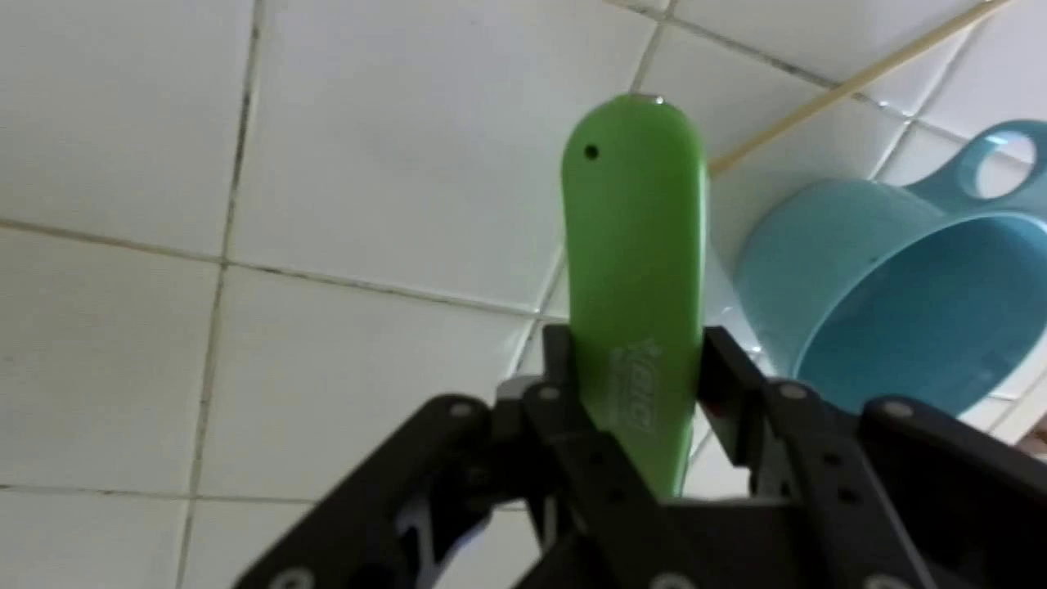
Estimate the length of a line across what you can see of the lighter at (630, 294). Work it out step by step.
Physical size ~ 3.2 cm
Edge pixels: (569, 293), (700, 297)
Size in the image = sqrt((700 - 569)**2 + (297 - 293)**2) = 131 px
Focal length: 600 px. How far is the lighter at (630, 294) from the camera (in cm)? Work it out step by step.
Depth = focal length * physical size / size in the image = 600 * 3.2 / 131 = 14.7 cm
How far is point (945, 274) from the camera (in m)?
0.225
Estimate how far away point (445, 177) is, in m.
0.198
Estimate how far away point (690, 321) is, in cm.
14.7
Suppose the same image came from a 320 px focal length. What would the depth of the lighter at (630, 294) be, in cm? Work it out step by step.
Depth = focal length * physical size / size in the image = 320 * 3.2 / 131 = 7.8 cm
